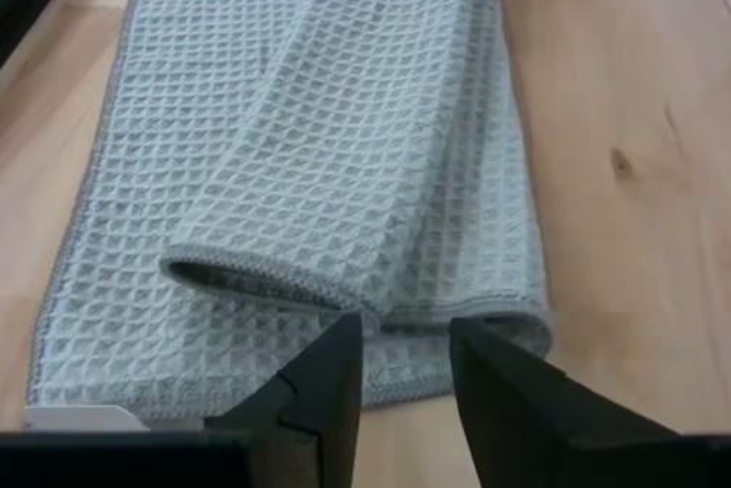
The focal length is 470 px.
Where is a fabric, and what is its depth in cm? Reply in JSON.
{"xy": [306, 192], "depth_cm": 14.8}
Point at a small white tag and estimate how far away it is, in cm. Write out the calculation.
Pixel: (90, 417)
Endpoints: (25, 418), (135, 418)
Size in the image = 135 - 25 = 110 px
True size: about 3.2 cm
Distance from the camera = focal length * true size / size in the image = 470 * 3.2 / 110 = 13.7 cm
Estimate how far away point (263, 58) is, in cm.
21.8
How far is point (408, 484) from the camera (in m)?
0.130
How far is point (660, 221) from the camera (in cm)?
17.7
